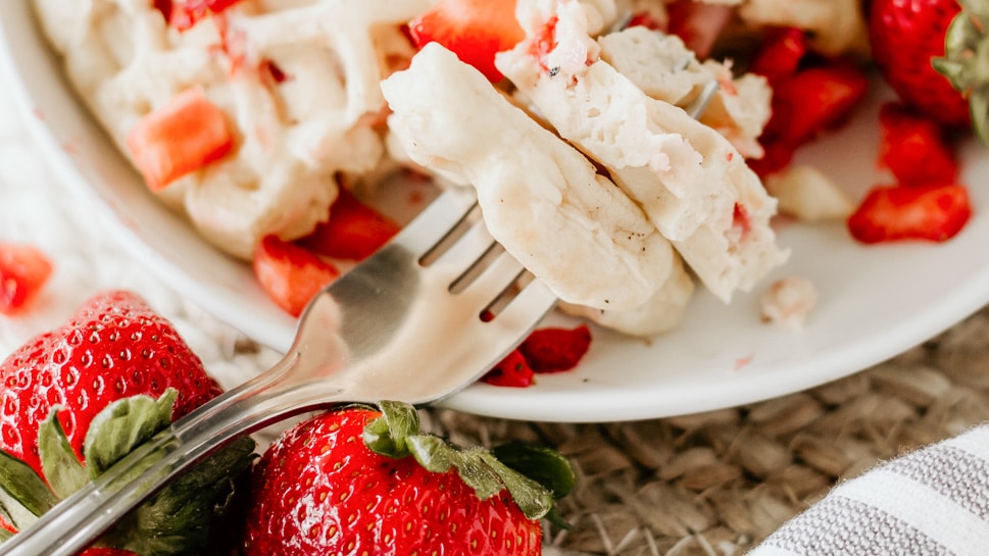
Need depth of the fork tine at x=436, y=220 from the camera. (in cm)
About 30.5 centimeters.
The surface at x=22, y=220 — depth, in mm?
Maybe 347 millimeters.
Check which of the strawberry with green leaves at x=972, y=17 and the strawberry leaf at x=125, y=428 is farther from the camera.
That's the strawberry with green leaves.
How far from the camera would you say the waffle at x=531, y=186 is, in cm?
The depth is 26.6 centimeters.
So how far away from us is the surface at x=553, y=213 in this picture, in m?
Somewhere near 0.268 meters.
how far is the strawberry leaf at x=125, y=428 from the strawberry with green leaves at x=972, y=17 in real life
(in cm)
About 16.3 centimeters, straight-line.
